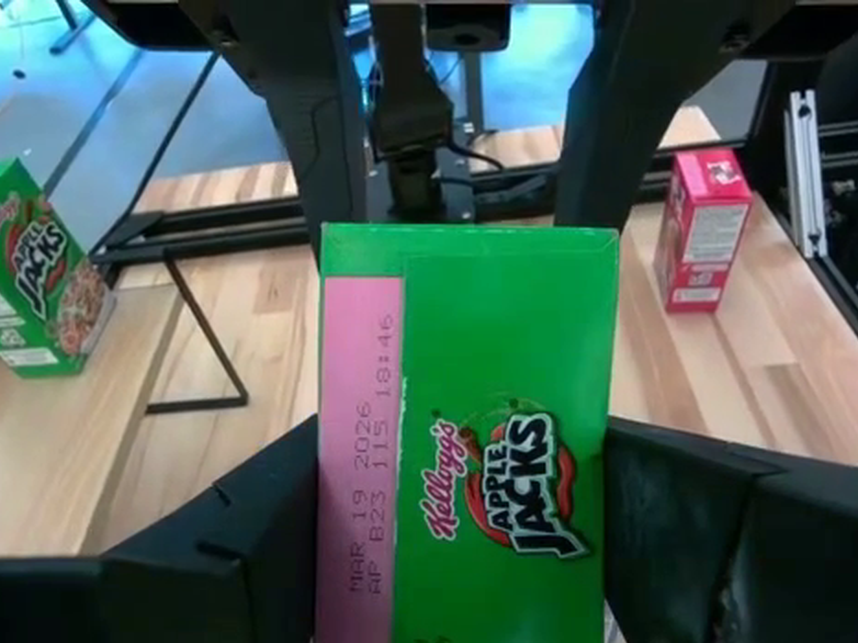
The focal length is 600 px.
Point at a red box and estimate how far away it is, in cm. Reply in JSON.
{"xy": [708, 201], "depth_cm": 44.8}
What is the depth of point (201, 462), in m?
0.510
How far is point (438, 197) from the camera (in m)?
0.649
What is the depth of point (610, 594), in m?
0.083
